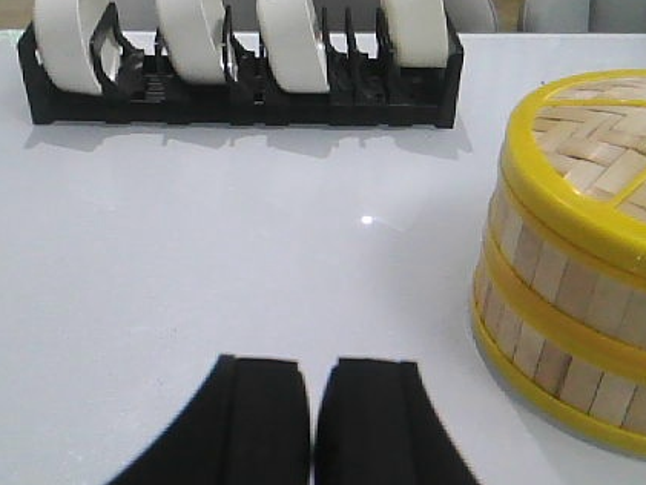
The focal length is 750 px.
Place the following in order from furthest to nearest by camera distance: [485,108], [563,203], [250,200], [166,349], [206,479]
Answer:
[485,108], [250,200], [166,349], [563,203], [206,479]

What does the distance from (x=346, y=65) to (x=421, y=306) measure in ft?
1.118

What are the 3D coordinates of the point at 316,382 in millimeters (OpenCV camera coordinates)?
(-4, 88, 471)

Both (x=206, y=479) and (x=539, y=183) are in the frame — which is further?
(x=539, y=183)

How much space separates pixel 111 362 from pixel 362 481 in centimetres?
42.0

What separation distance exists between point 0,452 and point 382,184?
1.203ft

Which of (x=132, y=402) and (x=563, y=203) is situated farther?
(x=132, y=402)

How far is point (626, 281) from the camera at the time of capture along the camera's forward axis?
0.373 m

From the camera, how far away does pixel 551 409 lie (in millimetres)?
448

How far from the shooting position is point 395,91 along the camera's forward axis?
72.2cm

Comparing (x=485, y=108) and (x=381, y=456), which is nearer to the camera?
(x=381, y=456)

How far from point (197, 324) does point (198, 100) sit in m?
0.281

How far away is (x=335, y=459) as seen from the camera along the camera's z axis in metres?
0.092

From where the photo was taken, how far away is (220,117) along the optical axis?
71.8cm

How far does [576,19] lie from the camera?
1004 millimetres

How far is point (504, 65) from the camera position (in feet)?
2.785

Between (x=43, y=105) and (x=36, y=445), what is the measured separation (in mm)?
377

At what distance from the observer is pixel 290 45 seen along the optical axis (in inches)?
26.66

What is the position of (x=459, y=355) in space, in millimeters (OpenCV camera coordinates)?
(89, 74, 494)

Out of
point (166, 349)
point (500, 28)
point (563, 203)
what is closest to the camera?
point (563, 203)

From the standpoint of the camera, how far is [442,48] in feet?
2.273

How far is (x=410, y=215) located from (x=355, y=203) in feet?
0.156

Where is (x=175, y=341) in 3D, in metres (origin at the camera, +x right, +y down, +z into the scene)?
(-0.097, 0.065, 0.495)
